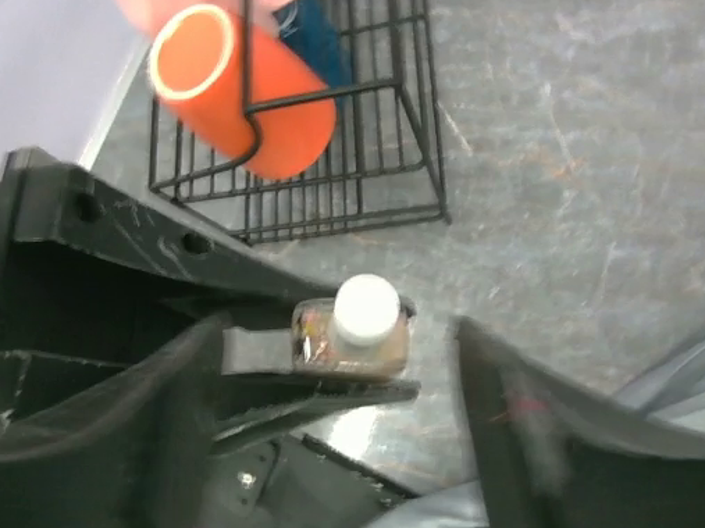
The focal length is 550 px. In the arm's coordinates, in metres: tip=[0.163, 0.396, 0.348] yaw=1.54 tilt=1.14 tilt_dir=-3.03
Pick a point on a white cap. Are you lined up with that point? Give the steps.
White cap: pixel (367, 302)
Going straight down, the gripper lands at: (340, 331)
Error right in the picture ≈ 0.012 m
Error up in the picture ≈ 0.005 m
Picture right, in the arm's axes = (cos(yaw), sin(yaw)) = (cos(1.54), sin(1.54)) = (0.031, 1.000)
Picture up, in the arm's axes = (-sin(yaw), cos(yaw)) = (-1.000, 0.031)
Move = error right · picture right + error up · picture up = 0.012 · (0.031, 1.000) + 0.005 · (-1.000, 0.031) = (-0.005, 0.012) m
Target = tip + move = (0.163, 0.396) + (-0.005, 0.012) = (0.158, 0.408) m
Length of the move = √((-0.005)² + 0.012²) = 0.013 m
Lined up (within 0.02 m)? 0.013 < 0.02, so yes
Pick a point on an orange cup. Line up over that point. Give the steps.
Orange cup: pixel (198, 49)
Going straight down, the gripper lands at: (340, 331)
Error right in the picture ≈ -0.109 m
Error up in the picture ≈ 0.169 m
Picture right, in the arm's axes = (cos(yaw), sin(yaw)) = (cos(1.54), sin(1.54)) = (0.031, 1.000)
Picture up, in the arm's axes = (-sin(yaw), cos(yaw)) = (-1.000, 0.031)
Move = error right · picture right + error up · picture up = -0.109 · (0.031, 1.000) + 0.169 · (-1.000, 0.031) = (-0.172, -0.104) m
Target = tip + move = (0.163, 0.396) + (-0.172, -0.104) = (-0.009, 0.292) m
Length of the move = √((-0.172)² + (-0.104)²) = 0.201 m
Lined up to begin with (within 0.02 m)? 0.201 ≥ 0.02, so no
